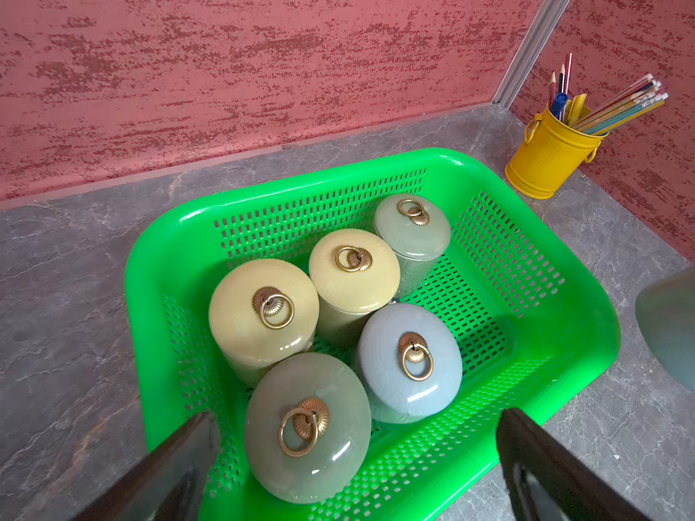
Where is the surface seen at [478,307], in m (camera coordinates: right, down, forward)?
(0.161, 0.054, 0.354)

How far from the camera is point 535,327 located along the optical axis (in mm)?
315

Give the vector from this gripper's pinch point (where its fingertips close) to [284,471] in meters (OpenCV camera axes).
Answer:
(-0.039, 0.064, 0.076)

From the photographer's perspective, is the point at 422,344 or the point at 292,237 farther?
the point at 292,237

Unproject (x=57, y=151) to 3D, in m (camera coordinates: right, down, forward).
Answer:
(-0.344, -0.121, 0.358)

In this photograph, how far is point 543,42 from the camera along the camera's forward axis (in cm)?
59.5

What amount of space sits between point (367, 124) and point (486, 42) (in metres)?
0.28

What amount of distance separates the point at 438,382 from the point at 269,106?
42.3 centimetres

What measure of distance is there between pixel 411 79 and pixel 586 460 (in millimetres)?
574

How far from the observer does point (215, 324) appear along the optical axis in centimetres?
20.8

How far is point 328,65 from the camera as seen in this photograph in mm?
442

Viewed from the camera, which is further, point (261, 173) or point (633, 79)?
point (633, 79)

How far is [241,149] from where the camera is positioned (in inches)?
18.63

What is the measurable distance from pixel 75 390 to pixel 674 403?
613 mm

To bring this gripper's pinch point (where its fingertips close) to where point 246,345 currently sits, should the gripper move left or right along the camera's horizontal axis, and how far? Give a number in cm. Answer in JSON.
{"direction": "left", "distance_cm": 7.3}

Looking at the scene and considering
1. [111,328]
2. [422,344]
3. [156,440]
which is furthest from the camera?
[111,328]

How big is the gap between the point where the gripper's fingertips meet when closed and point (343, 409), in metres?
0.10

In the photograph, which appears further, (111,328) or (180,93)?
(180,93)

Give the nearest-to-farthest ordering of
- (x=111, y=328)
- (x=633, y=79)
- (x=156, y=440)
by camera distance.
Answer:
1. (x=156, y=440)
2. (x=111, y=328)
3. (x=633, y=79)

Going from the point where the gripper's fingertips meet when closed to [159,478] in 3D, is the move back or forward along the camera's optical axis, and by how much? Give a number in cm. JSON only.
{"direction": "back", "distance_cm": 2.5}

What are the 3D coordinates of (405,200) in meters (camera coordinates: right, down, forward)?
(0.059, -0.057, 0.298)

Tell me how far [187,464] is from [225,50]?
420 mm

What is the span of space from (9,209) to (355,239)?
0.39m

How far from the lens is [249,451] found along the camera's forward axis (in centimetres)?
17.6

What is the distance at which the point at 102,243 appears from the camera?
13.10 inches

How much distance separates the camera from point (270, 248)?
12.48 inches

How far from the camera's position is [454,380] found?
0.22m
